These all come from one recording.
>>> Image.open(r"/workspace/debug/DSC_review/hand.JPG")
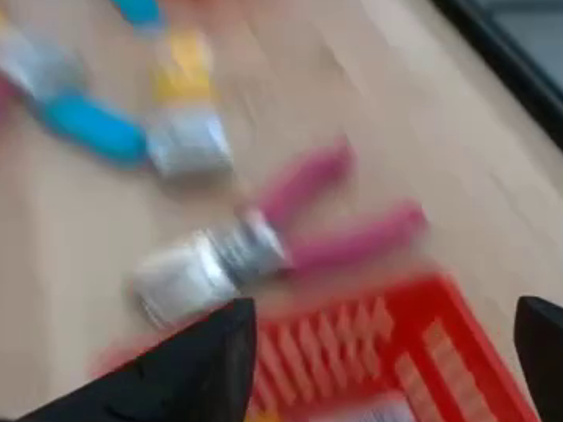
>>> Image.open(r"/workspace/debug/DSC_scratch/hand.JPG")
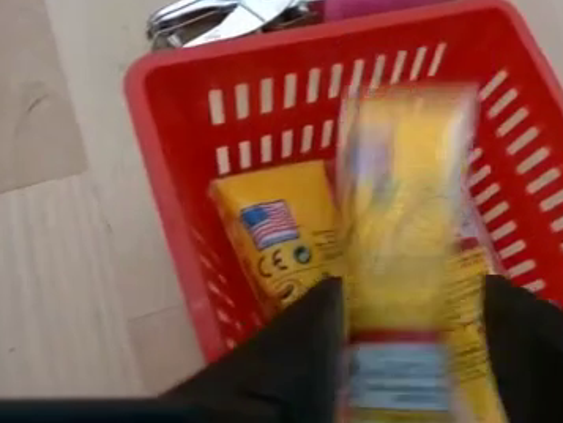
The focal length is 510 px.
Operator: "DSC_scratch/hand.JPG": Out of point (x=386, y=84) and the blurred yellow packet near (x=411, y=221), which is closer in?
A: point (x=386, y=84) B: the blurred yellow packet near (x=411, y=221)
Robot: B
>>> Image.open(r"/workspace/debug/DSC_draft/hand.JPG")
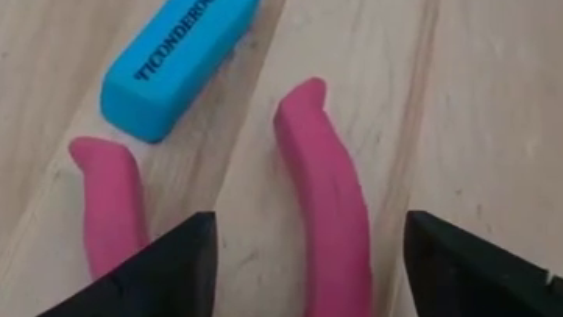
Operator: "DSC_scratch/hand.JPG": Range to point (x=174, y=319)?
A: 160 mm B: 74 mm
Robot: A
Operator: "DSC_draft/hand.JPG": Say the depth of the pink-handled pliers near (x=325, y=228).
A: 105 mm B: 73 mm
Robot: A
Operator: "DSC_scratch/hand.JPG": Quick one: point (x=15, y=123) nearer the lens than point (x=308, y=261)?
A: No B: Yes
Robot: A
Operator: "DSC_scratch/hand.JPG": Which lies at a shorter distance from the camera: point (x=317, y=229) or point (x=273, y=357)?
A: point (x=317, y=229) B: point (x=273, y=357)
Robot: B
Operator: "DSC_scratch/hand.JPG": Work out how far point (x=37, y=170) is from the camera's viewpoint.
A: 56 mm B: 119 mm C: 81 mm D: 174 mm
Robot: D
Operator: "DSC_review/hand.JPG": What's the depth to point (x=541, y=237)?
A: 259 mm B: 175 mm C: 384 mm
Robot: A
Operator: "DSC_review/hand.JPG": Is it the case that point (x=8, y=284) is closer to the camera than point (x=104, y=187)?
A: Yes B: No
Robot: A
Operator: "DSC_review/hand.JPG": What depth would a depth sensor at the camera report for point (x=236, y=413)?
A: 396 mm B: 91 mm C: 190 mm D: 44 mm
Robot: B
